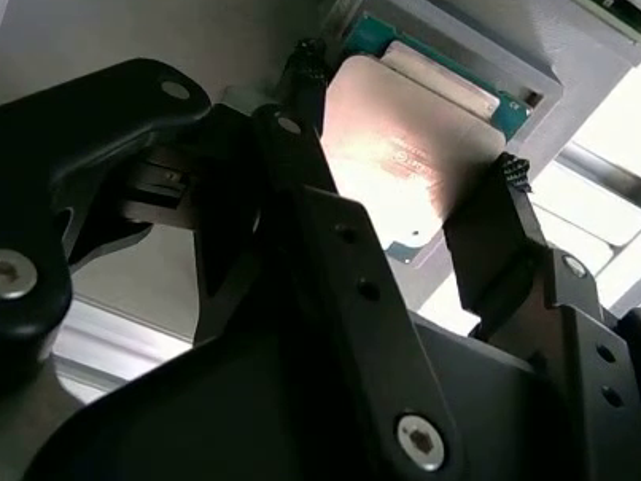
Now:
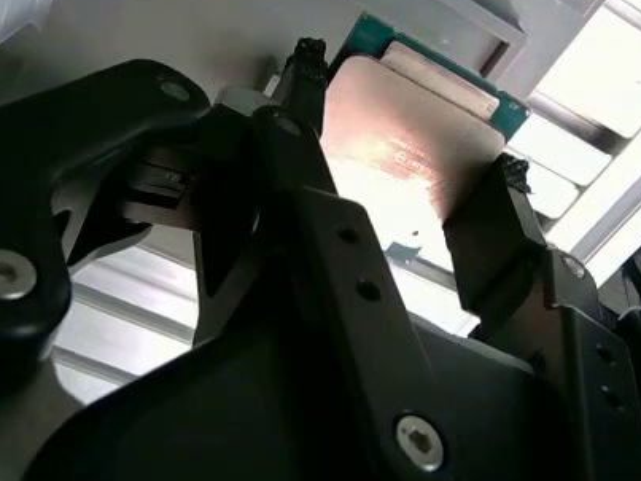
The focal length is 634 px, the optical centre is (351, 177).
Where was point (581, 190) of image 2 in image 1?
[616, 251]
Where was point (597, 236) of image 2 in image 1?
[633, 298]
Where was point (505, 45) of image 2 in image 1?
[536, 95]
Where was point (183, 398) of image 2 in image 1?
on the gripper
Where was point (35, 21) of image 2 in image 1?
out of view
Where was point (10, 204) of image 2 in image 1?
on the gripper
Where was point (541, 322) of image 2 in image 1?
on the gripper
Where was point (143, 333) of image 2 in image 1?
hidden
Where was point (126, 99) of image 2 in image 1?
on the gripper
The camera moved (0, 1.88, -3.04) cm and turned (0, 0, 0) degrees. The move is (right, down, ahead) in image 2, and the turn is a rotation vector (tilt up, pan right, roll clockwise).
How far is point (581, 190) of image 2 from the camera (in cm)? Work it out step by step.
Same point in image 1: (616, 251)
Lens distortion: small
Corrected for the turn = (616, 251) rotated by (0, 0, 0) degrees = (616, 251)
Parallax in y = 251 - 190 = 61 px
Pixels from centre = 251 - 177 = 74 px
Depth = (focal length * move down - pixels from centre * move ahead) / parallax = (634 * 1.88 - 74 * (-3.04)) / 61 = (1191.92 - (-224.96)) / 61 = 1416.88 / 61 = 23.2 cm
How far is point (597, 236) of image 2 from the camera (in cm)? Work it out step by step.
Same point in image 1: (633, 298)
Lens distortion: small
Corrected for the turn = (633, 298) rotated by (0, 0, 0) degrees = (633, 298)
Parallax in y = 298 - 236 = 62 px
Pixels from centre = 298 - 177 = 121 px
Depth = (focal length * move down - pixels from centre * move ahead) / parallax = (634 * 1.88 - 121 * (-3.04)) / 62 = (1191.92 - (-367.84)) / 62 = 1559.76 / 62 = 25.2 cm
